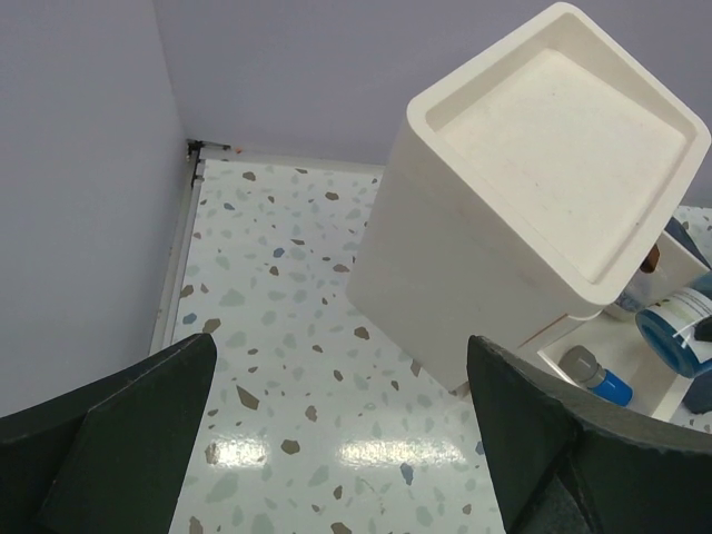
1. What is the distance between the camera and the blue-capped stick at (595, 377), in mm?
Estimated at 415 mm.
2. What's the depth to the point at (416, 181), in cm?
Depth: 32.3 cm.
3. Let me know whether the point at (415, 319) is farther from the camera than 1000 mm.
No
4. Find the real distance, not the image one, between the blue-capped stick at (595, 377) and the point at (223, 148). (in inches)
About 21.9 in, straight-line.
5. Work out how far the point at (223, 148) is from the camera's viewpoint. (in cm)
63.0 cm from the camera.
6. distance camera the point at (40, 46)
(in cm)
27.4 cm, roughly.
